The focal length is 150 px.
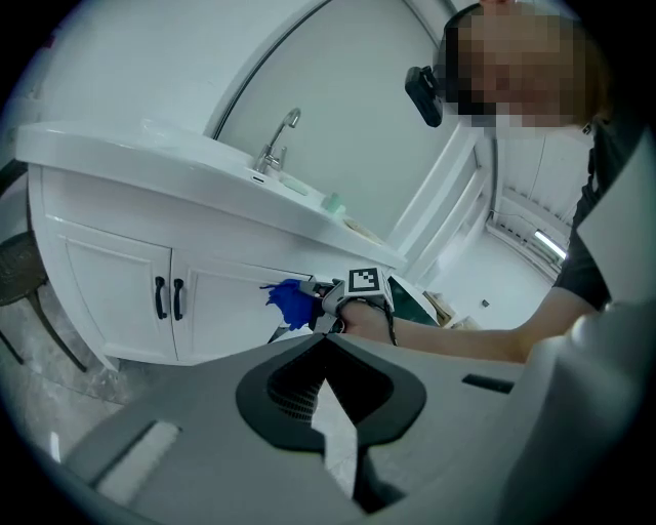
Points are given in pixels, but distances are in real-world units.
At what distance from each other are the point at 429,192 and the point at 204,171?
1.777 meters

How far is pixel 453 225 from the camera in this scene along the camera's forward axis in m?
2.039

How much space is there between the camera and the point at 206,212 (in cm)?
19.1

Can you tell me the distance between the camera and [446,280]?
258.7 centimetres

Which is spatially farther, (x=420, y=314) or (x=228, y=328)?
(x=420, y=314)

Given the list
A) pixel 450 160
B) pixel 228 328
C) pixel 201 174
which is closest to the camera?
pixel 201 174

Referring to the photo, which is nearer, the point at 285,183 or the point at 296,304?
the point at 296,304

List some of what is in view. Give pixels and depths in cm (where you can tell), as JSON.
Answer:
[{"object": "chrome faucet", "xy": [274, 143], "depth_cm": 49.0}, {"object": "dark chair", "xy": [18, 270]}, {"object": "white countertop", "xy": [123, 154]}]

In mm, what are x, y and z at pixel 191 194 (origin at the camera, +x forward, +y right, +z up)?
(149, -173, 83)

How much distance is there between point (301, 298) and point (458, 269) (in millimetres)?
3397

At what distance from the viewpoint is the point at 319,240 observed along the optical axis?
300mm

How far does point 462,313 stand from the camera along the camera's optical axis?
2.362m

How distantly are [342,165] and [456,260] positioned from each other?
2993mm

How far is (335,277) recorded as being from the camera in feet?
1.415

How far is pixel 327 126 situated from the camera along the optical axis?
70.7cm

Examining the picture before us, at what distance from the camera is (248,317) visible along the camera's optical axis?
0.374 meters

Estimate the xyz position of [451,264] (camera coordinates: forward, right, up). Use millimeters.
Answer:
(2563, 2440, -84)

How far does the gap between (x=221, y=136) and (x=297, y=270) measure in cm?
75.1
